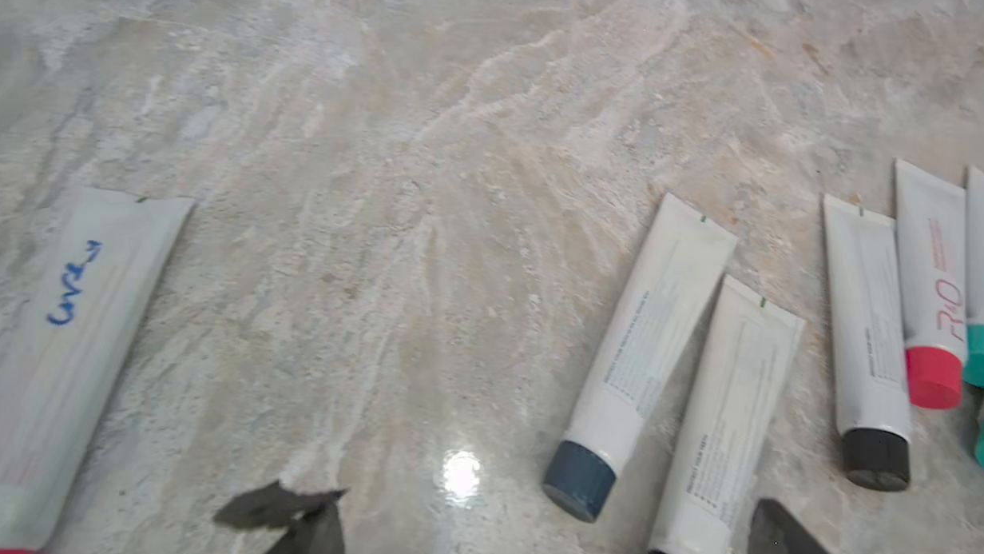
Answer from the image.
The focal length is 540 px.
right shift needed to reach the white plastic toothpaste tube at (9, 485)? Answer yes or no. No
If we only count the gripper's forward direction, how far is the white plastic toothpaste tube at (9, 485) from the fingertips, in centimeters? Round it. ~7 cm
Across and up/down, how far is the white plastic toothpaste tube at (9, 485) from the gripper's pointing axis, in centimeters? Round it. Left 19 cm; down 8 cm
